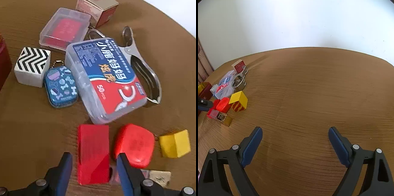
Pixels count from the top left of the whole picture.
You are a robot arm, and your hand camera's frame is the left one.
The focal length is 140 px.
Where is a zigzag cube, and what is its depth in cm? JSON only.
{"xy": [33, 66], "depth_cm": 11.7}
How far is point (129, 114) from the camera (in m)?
0.173
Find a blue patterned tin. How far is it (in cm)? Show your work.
Position in the image: (60, 88)
Opposite edges: (46, 90), (75, 82)
Size in pixels = √((75 - 46)² + (90 - 82)²) = 30 px
True size ≈ 2.9 cm
Distance from the camera = focal length × true size / size in pixels = 140 × 2.9 / 30 = 13.5 cm
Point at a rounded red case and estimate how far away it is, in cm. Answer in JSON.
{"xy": [135, 146], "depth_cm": 14.4}
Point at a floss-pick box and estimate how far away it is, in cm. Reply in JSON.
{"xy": [108, 80], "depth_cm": 13.1}
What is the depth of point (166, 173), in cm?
15.6
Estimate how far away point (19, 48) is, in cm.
13.8
